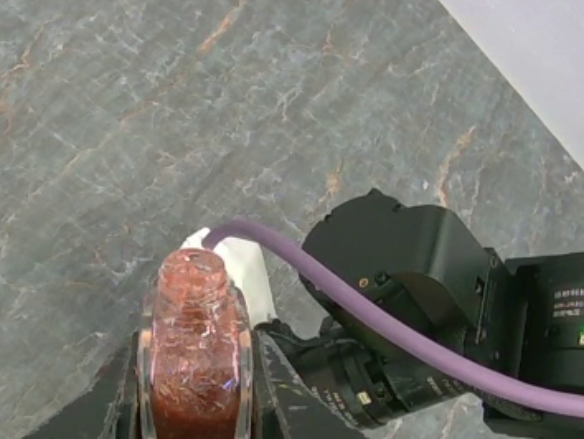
In the actual world, pixel <38, 43> is how far from pixel <467, 32>? Roughly is fine.
Answer:
approx. 45 cm
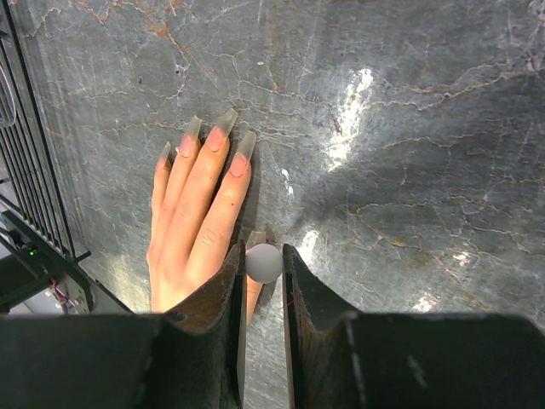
In the actual world, pixel <237, 172> is how far from pixel <176, 204>? Roughly is fine.
Answer:
approx. 5 cm
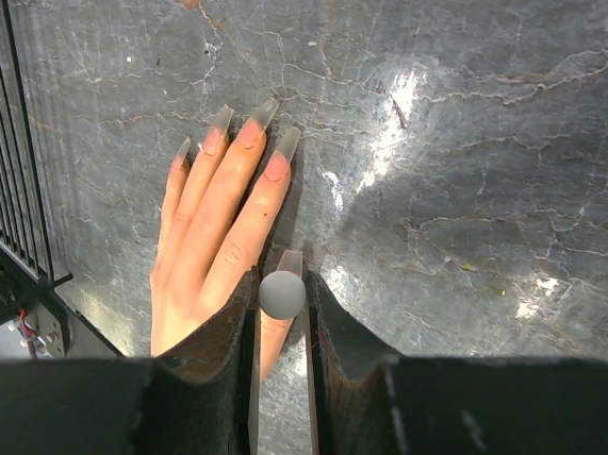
In the actual world, pixel <438, 78> is how far from pixel <299, 151>? Roughly is fine.
Answer:
approx. 6 cm
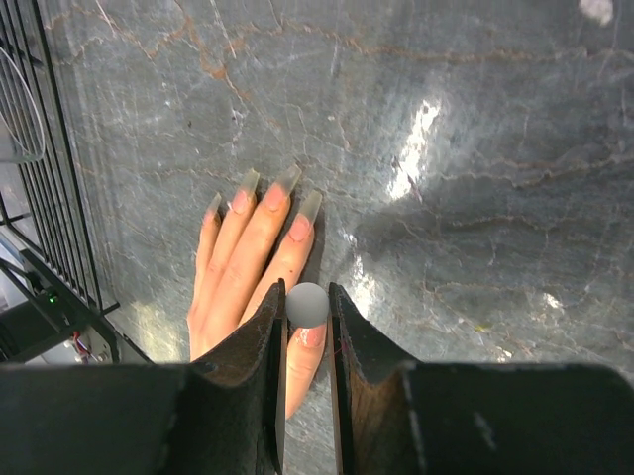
In the actual world, pixel <159, 48> is how far from pixel <600, 240>? Roughly is fine.
Answer:
approx. 20 cm
